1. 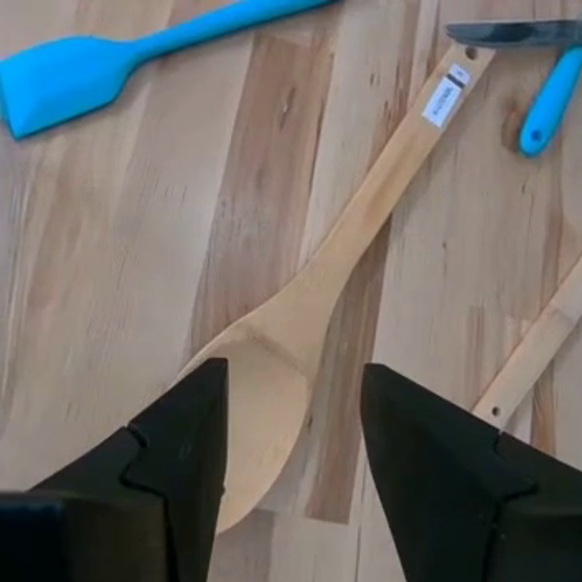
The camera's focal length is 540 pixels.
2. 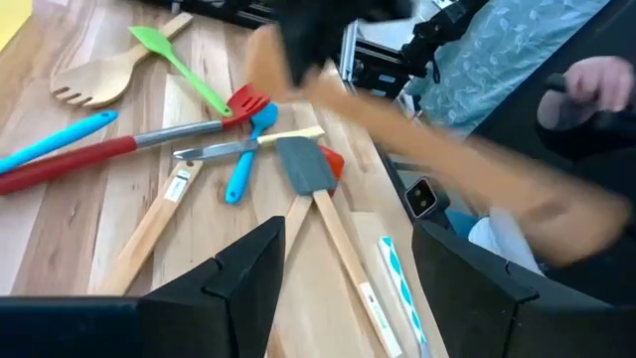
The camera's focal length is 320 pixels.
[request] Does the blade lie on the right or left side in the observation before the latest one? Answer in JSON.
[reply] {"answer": "right"}
